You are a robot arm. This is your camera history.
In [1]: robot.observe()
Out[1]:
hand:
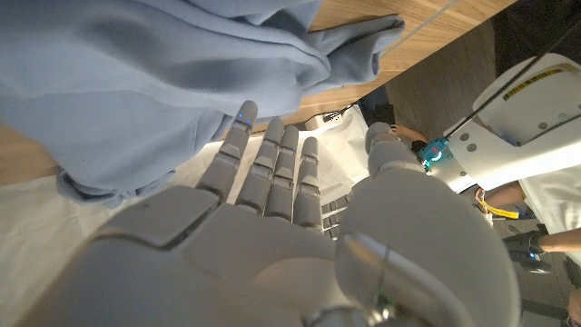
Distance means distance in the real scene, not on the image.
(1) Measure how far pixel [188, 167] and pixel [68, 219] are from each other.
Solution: The estimated distance from pixel [68, 219] to pixel [188, 167] is 0.263 m.
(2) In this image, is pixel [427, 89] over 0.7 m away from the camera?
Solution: yep
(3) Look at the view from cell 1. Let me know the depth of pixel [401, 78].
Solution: Pixel [401, 78] sits 1.531 m from the camera.
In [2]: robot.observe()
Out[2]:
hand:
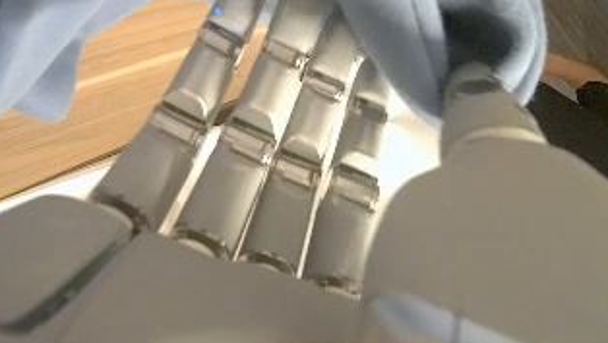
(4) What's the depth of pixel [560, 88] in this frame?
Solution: From the lens, pixel [560, 88] is about 1.284 m away.
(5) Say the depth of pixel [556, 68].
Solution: In camera coordinates, pixel [556, 68] has a depth of 1.269 m.
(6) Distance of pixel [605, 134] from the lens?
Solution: The z-distance from the camera to pixel [605, 134] is 1.138 m.
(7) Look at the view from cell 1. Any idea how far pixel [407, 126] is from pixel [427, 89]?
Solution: The estimated distance from pixel [427, 89] to pixel [407, 126] is 0.278 m.
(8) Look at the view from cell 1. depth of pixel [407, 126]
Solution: In camera coordinates, pixel [407, 126] has a depth of 1.622 m.
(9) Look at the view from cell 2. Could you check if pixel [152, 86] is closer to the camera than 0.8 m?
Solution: yep
